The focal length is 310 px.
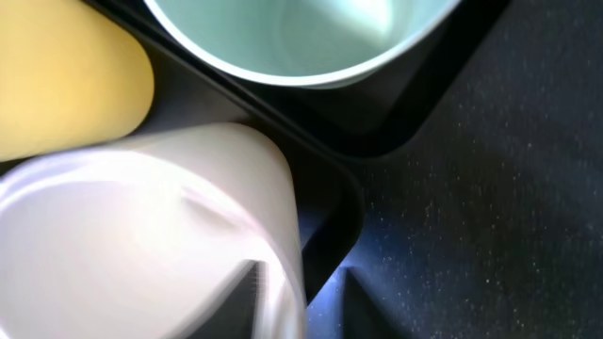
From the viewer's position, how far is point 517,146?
0.13 meters

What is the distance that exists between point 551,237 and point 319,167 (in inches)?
4.34

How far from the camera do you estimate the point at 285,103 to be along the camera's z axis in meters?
0.14

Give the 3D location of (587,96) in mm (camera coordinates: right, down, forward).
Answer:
(117, -31, 125)

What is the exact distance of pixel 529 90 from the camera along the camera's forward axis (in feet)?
0.42

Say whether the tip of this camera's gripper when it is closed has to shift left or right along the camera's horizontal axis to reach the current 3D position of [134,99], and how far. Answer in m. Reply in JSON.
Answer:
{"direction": "left", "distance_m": 0.077}

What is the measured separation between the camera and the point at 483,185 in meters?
0.14

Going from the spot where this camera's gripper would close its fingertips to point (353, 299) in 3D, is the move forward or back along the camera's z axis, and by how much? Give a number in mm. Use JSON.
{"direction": "back", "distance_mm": 21}

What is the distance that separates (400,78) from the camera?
0.14 metres

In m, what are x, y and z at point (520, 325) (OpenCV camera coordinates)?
(0.106, 0.074, 0.148)

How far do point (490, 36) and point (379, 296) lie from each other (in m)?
0.13

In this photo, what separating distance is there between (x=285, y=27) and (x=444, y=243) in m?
0.12

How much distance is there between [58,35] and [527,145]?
0.593ft

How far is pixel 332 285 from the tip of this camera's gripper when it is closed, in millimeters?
68

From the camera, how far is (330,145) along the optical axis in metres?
0.14

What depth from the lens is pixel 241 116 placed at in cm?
14.9

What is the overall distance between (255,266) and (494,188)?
11.2 centimetres

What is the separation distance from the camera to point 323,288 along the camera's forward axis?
0.16 m

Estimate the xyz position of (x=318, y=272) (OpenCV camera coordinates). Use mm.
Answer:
(9, 50, 156)

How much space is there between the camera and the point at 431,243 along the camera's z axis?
0.476 ft

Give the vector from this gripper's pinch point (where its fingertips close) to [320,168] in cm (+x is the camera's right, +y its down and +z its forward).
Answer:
(0.9, -3.1, 5.0)

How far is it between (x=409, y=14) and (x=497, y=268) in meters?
0.12
